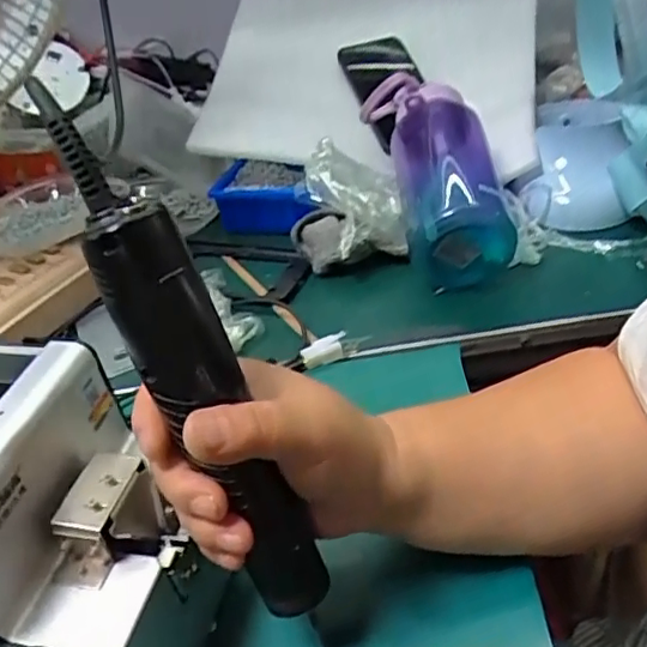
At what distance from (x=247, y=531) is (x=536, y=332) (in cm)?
32.6

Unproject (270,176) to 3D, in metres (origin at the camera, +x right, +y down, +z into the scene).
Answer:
(-0.056, -0.155, 0.713)

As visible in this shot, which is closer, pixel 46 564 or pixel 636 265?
pixel 46 564

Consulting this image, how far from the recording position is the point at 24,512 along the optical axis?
1.026 ft

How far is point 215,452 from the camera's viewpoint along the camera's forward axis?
25.5cm

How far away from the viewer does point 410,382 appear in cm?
52.9

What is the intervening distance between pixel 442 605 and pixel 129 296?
0.237 meters

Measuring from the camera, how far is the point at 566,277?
56.8 cm

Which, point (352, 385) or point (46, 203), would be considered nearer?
point (352, 385)

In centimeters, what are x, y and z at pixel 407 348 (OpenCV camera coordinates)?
(6.6, 1.9, 53.2)

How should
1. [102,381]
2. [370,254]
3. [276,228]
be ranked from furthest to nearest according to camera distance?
[276,228] > [370,254] > [102,381]

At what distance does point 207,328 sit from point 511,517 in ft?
0.589

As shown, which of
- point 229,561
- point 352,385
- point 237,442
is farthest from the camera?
point 352,385

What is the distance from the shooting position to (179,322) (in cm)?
26.6

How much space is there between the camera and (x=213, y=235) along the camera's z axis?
710mm

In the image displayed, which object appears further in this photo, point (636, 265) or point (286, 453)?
point (636, 265)

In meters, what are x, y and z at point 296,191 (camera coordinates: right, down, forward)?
(-0.025, -0.124, 0.634)

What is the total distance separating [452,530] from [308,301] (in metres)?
0.295

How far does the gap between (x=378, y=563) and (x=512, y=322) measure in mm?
231

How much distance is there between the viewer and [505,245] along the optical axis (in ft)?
1.815

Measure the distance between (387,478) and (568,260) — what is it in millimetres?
358

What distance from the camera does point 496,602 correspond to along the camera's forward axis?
1.167 feet

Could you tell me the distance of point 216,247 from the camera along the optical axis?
27.67 inches
